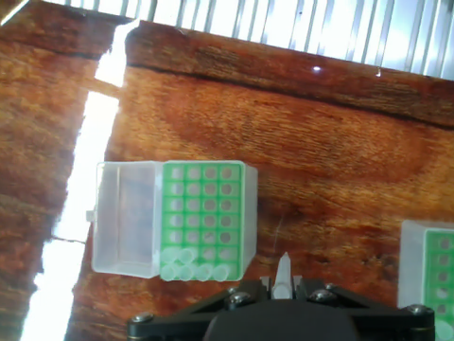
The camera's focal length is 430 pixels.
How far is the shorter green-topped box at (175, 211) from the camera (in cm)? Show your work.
Physical size ≈ 12.2 cm
Edge pixels: (174, 280), (176, 161)
Apparent size = √((176 - 174)² + (280 - 161)²) = 119 px
Distance = focal length · physical size / apparent size = 430 · 12.2 / 119 = 44.1 cm
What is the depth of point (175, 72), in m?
0.590
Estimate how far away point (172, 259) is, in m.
0.439
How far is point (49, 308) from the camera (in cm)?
58.8
